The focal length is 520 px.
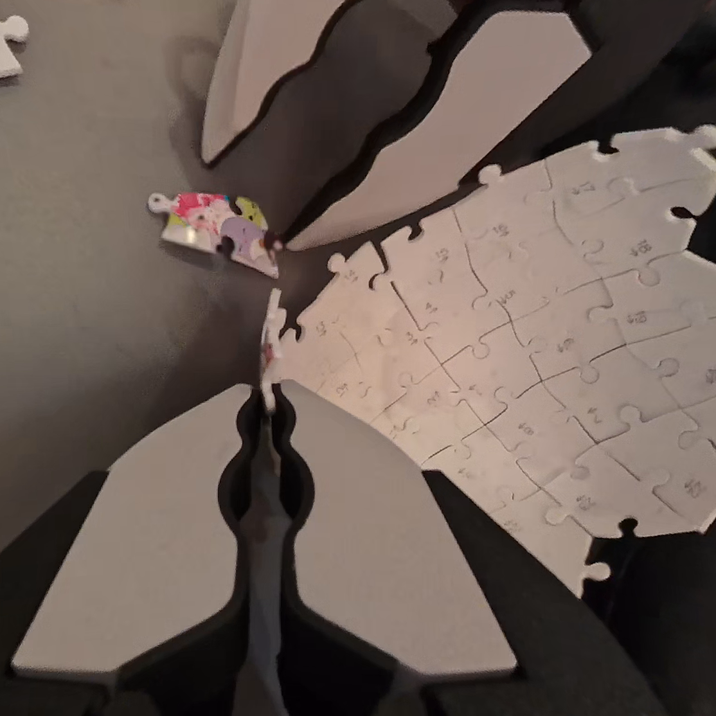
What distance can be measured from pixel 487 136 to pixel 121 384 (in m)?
0.121

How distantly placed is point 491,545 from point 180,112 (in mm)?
158

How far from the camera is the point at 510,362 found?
19.1 centimetres

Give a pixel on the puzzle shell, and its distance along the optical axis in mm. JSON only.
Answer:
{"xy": [556, 364], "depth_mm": 188}

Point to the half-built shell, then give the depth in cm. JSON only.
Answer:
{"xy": [590, 344], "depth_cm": 18.3}

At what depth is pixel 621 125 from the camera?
0.970 ft

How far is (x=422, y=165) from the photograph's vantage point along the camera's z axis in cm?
16.1

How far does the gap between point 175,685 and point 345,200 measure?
139 mm

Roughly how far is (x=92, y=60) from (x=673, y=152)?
0.517ft

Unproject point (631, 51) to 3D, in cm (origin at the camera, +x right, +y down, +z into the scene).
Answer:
(6.3, -7.2, 15.1)

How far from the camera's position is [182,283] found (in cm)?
15.6

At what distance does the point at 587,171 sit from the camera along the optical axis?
16.1 centimetres

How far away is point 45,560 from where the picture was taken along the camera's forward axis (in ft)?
0.219

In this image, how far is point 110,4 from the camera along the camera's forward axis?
0.528 feet

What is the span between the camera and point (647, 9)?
0.481ft

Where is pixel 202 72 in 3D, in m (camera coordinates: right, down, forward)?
(-0.054, -0.092, 0.178)
